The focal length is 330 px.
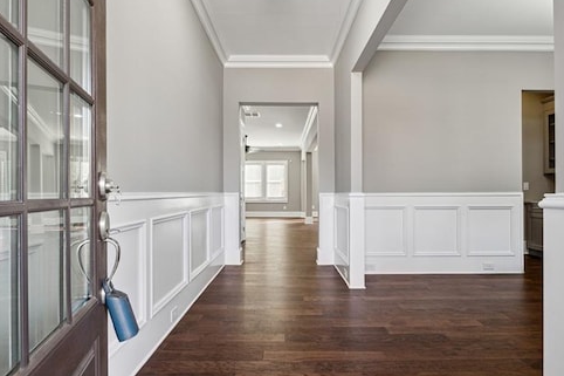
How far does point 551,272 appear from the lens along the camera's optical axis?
0.85 meters

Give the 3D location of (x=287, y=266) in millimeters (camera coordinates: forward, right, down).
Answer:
(4032, 59, 965)

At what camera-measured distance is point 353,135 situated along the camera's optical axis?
3.14 meters

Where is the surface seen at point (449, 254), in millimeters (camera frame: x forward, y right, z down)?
(3632, 1824, 730)

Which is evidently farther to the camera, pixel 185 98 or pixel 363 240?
pixel 363 240

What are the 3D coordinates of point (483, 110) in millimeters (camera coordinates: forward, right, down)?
(3707, 2209, -843)

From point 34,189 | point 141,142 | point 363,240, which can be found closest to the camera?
point 34,189

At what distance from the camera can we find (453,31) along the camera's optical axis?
11.6 feet

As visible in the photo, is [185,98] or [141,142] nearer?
[141,142]

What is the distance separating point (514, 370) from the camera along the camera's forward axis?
5.59ft

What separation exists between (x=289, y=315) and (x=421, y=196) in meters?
2.10

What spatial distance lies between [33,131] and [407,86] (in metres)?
3.73

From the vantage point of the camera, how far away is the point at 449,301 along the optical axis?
108 inches

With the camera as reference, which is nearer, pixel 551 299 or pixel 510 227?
pixel 551 299

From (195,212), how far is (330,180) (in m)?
1.99

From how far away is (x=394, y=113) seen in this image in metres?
3.70

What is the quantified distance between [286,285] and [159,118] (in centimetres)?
198

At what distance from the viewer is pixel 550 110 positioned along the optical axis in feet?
15.0

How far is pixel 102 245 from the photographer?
0.91m

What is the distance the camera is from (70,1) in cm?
81

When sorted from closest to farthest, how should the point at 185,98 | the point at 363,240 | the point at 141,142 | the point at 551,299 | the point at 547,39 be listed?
1. the point at 551,299
2. the point at 141,142
3. the point at 185,98
4. the point at 363,240
5. the point at 547,39

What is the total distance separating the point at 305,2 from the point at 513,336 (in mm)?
2991

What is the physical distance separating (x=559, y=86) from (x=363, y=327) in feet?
5.96
